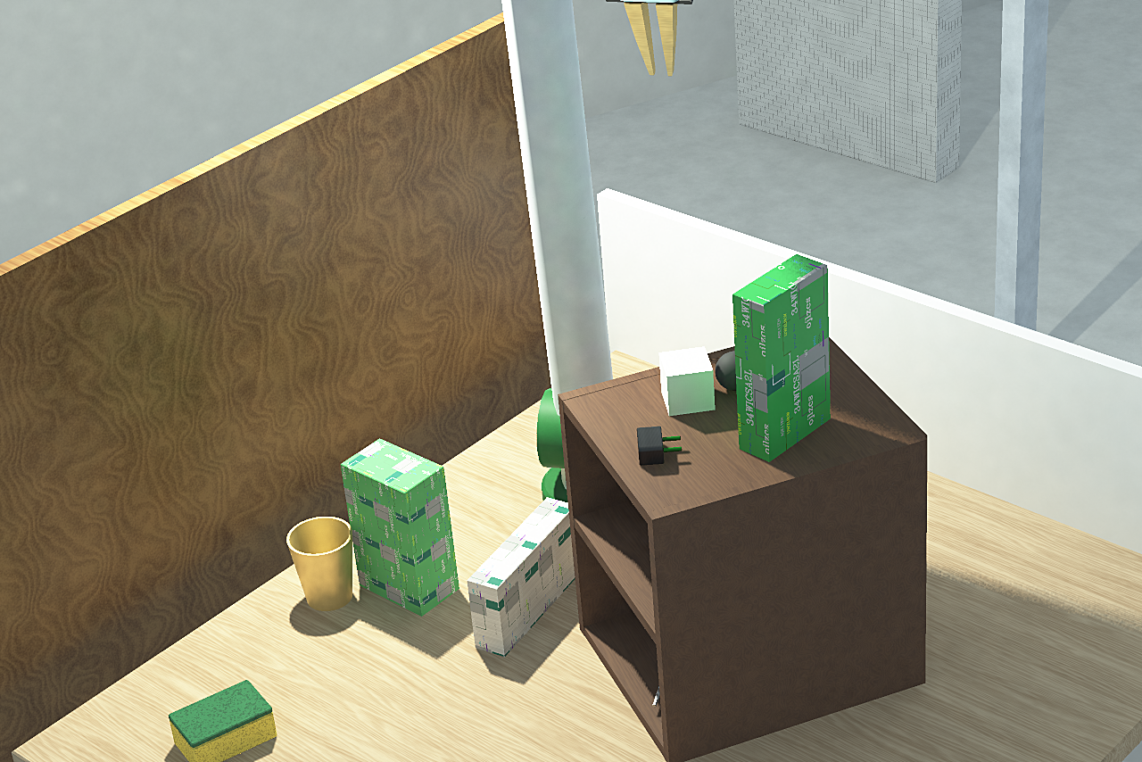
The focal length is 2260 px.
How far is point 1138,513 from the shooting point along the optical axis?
2483 mm

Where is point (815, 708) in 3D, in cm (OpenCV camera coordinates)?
(25.0, 33.5, 230.8)

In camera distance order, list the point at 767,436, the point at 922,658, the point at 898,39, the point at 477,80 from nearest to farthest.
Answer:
the point at 767,436, the point at 922,658, the point at 477,80, the point at 898,39

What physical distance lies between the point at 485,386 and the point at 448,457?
10.2 centimetres

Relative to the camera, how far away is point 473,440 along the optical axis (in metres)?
2.912

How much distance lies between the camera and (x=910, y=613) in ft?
7.522

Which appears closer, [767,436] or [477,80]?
[767,436]

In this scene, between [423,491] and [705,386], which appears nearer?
[705,386]

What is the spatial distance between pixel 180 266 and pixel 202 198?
0.077m

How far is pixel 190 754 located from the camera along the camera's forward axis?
231.3 centimetres

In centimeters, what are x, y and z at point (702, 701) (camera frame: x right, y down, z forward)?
(13.1, 31.8, 224.5)

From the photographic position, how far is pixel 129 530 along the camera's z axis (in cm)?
250.1

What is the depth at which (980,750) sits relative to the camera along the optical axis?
7.400 ft

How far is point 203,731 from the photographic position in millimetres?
2311

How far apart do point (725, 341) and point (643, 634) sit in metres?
0.510

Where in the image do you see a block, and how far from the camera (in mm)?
(687,381), 2240 mm

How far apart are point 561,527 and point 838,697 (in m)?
0.371

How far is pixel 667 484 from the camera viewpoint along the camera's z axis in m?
2.157
